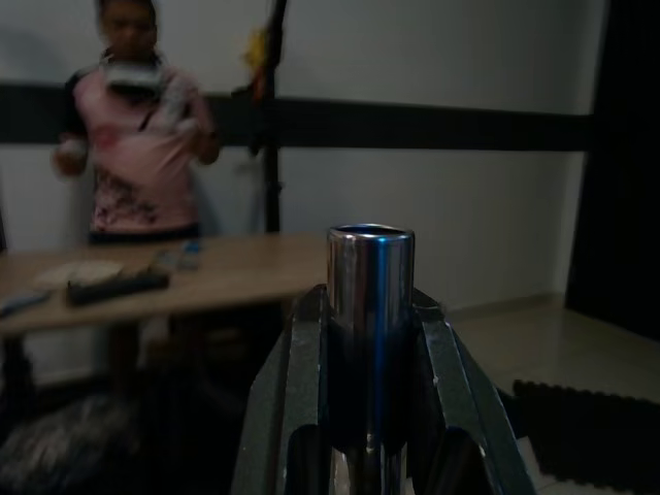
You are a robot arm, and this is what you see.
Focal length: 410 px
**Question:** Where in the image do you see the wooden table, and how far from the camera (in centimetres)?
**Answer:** (227, 269), 92 cm

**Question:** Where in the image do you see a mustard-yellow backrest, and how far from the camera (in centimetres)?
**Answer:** I don't see the mustard-yellow backrest anywhere in the frame.

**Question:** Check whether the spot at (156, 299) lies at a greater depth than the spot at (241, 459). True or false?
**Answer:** True

